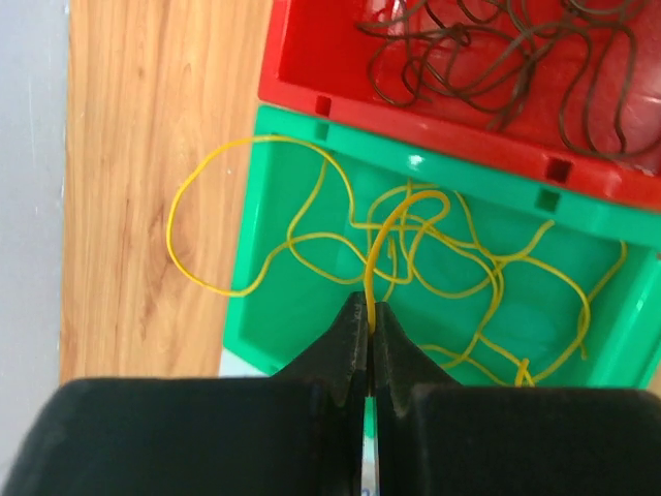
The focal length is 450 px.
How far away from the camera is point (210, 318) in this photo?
1.168ft

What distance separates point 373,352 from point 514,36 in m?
0.169

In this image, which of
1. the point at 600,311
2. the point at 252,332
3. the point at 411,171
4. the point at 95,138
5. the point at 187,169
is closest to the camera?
the point at 411,171

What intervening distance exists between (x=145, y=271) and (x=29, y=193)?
5.23 inches

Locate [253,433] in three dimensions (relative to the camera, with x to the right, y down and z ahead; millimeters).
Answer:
(-6, 13, 33)

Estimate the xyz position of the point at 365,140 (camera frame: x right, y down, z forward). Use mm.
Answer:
(13, -40, 165)

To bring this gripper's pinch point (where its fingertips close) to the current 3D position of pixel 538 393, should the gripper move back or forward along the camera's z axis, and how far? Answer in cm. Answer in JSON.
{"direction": "back", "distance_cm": 11.5}

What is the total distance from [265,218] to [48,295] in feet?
1.216

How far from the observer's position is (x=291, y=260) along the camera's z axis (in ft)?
0.751

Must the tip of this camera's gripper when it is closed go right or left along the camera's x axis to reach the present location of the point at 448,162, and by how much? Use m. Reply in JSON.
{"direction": "right", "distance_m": 0.026}

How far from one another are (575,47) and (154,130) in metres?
0.295

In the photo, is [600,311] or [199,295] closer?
[600,311]

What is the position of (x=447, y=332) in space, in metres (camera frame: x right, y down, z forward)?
(0.065, 0.046, 0.240)

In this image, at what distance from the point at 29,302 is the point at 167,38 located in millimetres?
298

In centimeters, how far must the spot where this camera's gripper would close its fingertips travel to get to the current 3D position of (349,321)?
3.1

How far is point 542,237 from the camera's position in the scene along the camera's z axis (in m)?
0.204

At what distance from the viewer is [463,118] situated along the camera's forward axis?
21.4 cm

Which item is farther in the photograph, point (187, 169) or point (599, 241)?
point (187, 169)

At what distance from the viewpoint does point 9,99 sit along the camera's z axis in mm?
383

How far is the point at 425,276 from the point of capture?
0.244 metres

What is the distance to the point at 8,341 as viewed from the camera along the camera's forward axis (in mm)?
458

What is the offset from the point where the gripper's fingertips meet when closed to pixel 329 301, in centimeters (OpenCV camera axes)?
(-1.4, 1.0, 10.7)

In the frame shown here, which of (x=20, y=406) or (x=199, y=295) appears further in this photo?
(x=20, y=406)

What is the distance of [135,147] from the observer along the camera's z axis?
371 mm

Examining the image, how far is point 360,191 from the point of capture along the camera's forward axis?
0.257 metres

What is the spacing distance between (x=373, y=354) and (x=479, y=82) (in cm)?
16.1

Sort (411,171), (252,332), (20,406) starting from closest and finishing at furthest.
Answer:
(411,171) → (252,332) → (20,406)
